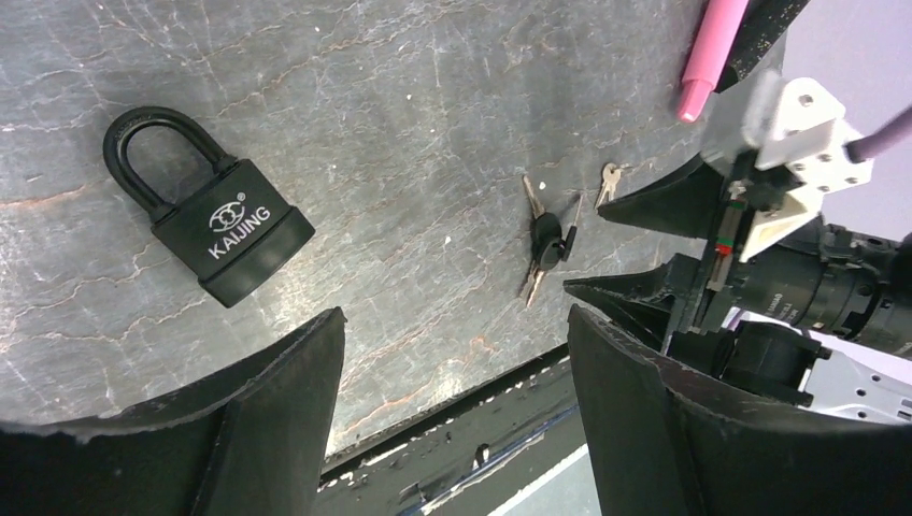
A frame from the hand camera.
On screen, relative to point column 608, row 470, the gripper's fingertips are higher.
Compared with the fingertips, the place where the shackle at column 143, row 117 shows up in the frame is higher.
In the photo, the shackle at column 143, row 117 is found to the left of the gripper.
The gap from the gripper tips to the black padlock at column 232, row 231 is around 5 inches.
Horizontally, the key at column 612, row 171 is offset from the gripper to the right.
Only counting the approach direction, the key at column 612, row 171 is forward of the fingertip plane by 10 inches.
